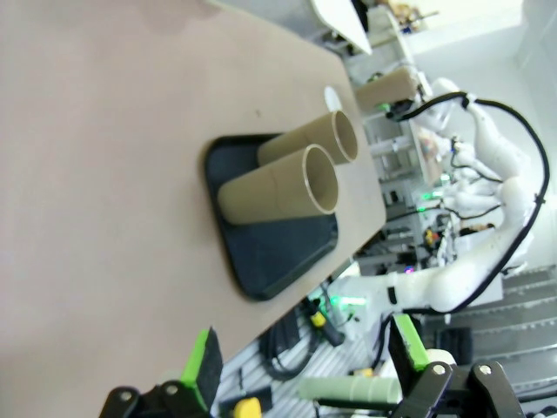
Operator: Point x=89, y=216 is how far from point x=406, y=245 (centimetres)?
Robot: 248.6 cm
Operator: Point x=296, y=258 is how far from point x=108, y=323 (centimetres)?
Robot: 35.9 cm
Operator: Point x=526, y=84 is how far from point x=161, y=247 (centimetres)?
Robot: 501.6 cm
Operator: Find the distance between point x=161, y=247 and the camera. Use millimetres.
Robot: 363 mm
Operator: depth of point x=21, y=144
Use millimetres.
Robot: 239 mm
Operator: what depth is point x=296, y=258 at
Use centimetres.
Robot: 57.5 cm
